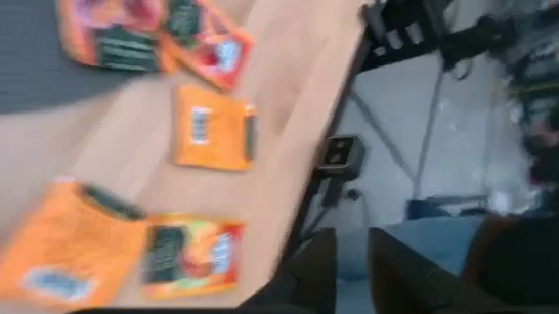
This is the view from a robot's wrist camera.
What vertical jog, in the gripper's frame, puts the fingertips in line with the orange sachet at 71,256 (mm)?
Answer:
down by 53 mm
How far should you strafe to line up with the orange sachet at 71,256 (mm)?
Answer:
left by 165 mm
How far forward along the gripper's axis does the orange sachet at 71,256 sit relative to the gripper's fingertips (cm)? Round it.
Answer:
8 cm
